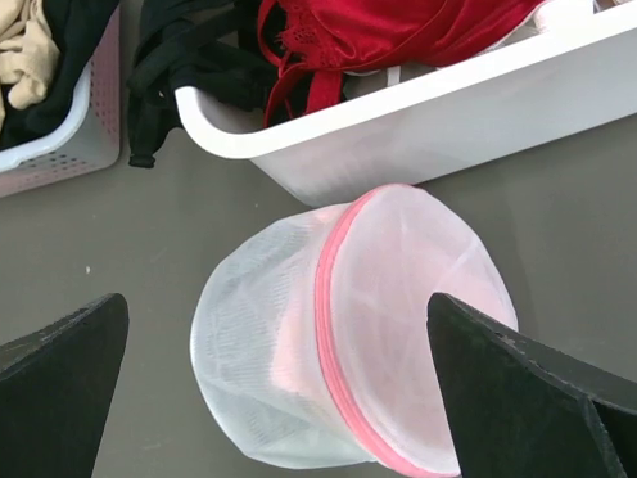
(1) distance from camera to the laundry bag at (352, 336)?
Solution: around 242 mm
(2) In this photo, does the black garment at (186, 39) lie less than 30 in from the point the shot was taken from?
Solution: yes
